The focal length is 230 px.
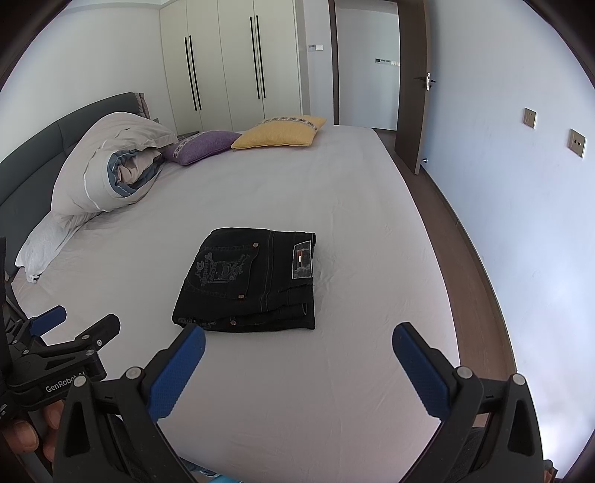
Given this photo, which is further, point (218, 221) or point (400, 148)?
point (400, 148)

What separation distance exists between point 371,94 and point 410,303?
11.941 feet

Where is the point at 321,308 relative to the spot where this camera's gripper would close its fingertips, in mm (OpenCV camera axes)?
(44, 62, 273)

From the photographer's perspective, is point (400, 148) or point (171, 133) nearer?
point (171, 133)

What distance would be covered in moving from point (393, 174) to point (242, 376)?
87.2 cm

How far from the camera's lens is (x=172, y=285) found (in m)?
0.469

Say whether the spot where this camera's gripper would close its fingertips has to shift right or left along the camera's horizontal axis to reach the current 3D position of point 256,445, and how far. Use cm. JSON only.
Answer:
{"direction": "left", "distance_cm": 5.8}

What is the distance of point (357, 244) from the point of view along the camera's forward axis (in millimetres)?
524

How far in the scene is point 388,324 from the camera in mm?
363

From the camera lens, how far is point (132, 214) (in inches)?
30.01

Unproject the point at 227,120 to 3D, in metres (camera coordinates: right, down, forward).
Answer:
(-0.897, -1.731, 2.460)

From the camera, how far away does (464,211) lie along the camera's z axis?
1.461m

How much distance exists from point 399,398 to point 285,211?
0.545 m

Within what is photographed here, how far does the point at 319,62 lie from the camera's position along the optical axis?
2.259 m

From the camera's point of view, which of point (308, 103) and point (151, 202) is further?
point (308, 103)

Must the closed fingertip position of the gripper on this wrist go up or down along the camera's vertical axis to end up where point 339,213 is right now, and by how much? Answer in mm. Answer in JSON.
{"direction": "up", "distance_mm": 152}

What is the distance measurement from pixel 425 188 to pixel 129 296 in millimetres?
2628

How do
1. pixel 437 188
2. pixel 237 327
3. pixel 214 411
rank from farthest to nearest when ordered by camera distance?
pixel 437 188 > pixel 237 327 > pixel 214 411

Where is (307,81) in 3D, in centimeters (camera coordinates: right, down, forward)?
(13.9, -230.2, 236.2)

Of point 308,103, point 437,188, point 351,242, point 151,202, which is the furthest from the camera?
point 308,103

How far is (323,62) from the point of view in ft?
7.440

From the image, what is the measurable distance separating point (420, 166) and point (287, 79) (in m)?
1.968

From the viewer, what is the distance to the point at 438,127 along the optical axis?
1.654 meters

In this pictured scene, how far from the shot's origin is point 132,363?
32.2 centimetres

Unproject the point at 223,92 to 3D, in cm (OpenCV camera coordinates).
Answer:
(-91.6, -201.2, 217.1)

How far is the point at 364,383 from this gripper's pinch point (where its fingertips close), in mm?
250

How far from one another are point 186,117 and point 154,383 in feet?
10.457
